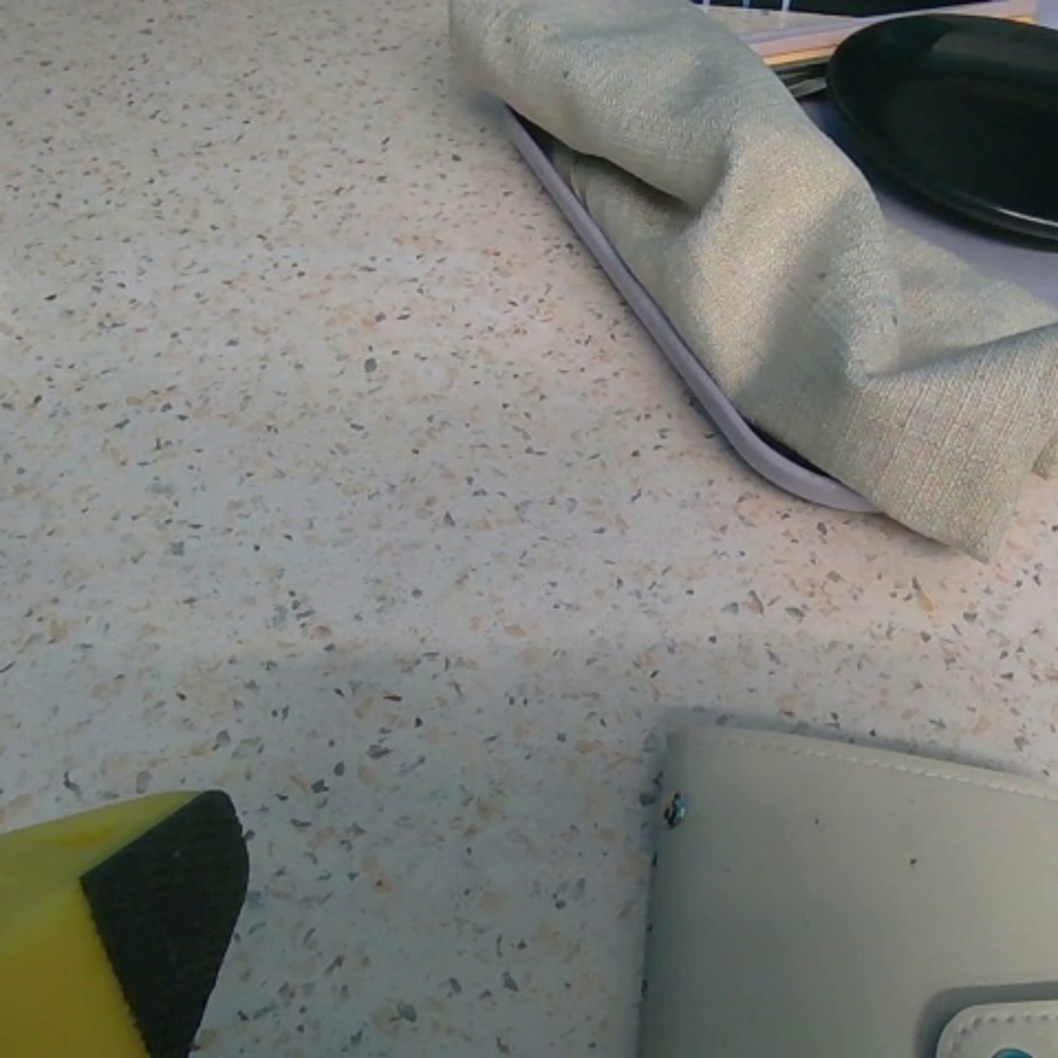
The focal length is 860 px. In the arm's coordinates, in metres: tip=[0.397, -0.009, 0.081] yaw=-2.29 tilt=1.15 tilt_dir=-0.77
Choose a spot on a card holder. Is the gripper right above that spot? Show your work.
Card holder: pixel (862, 904)
Where the gripper would land: (610, 979)
Offset right in the picture ≈ 0.047 m
Offset up in the picture ≈ 0.013 m
Picture right, in the arm's axes = (cos(yaw), sin(yaw)) = (cos(-2.29), sin(-2.29)) = (-0.659, -0.752)
Picture up, in the arm's axes = (-sin(yaw), cos(yaw)) = (0.752, -0.659)
Move = offset right × picture right + offset up × picture up = 0.047 × (-0.659, -0.752) + 0.013 × (0.752, -0.659) = (-0.021, -0.044) m
Goal = tip + move = (0.397, -0.009) + (-0.021, -0.044) = (0.376, -0.053) m
Length of the move = √((-0.021)² + (-0.044)²) = 0.049 m
Lined up (within 0.02 m)? 0.049 ≥ 0.02, so no
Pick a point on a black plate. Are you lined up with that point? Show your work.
Black plate: pixel (1039, 122)
Where the gripper would land: (610, 979)
Offset right in the picture ≈ 0.155 m
Offset up in the picture ≈ 0.299 m
Picture right, in the arm's axes = (cos(yaw), sin(yaw)) = (cos(-2.29), sin(-2.29)) = (-0.659, -0.752)
Picture up, in the arm's axes = (-sin(yaw), cos(yaw)) = (0.752, -0.659)
Move = offset right × picture right + offset up × picture up = 0.155 × (-0.659, -0.752) + 0.299 × (0.752, -0.659) = (0.123, -0.314) m
Goal = tip + move = (0.397, -0.009) + (0.123, -0.314) = (0.520, -0.323) m
Length of the move = √(0.123² + (-0.314)²) = 0.337 m
Lined up (within 0.02 m)? 0.337 ≥ 0.02, so no
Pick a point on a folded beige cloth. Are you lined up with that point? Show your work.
Folded beige cloth: pixel (818, 289)
Where the gripper would land: (610, 979)
Offset right in the picture ≈ 0.042 m
Offset up in the picture ≈ 0.142 m
Picture right, in the arm's axes = (cos(yaw), sin(yaw)) = (cos(-2.29), sin(-2.29)) = (-0.659, -0.752)
Picture up, in the arm's axes = (-sin(yaw), cos(yaw)) = (0.752, -0.659)
Move = offset right × picture right + offset up × picture up = 0.042 × (-0.659, -0.752) + 0.142 × (0.752, -0.659) = (0.079, -0.125) m
Goal = tip + move = (0.397, -0.009) + (0.079, -0.125) = (0.476, -0.134) m
Length of the move = √(0.079² + (-0.125)²) = 0.148 m
Lined up (within 0.02 m)? 0.148 ≥ 0.02, so no
